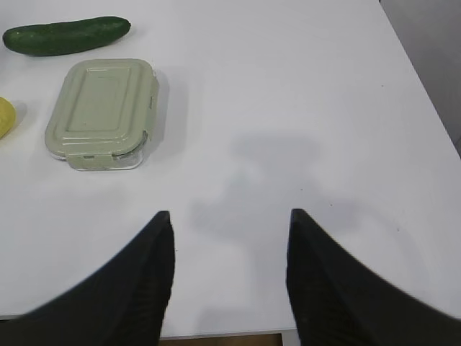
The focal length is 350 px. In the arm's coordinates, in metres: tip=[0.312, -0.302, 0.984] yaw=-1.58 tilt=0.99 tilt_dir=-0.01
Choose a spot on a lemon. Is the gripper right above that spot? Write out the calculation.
Lemon: at (7, 109)
Going straight down, the gripper lands at: (227, 326)
Error right in the picture ≈ -0.255 m
Error up in the picture ≈ 0.238 m
Picture right, in the arm's axes = (cos(yaw), sin(yaw)) = (cos(-1.58), sin(-1.58)) = (-0.009, -1.000)
Picture up, in the arm's axes = (-sin(yaw), cos(yaw)) = (1.000, -0.009)
Move = error right × picture right + error up × picture up = -0.255 × (-0.009, -1.000) + 0.238 × (1.000, -0.009) = (0.240, 0.253) m
Goal = tip + move = (0.312, -0.302) + (0.240, 0.253) = (0.552, -0.049) m
Distance to move = √(0.240² + 0.253²) = 0.349 m
Lined up (within 0.02 m)? 0.349 ≥ 0.02, so no
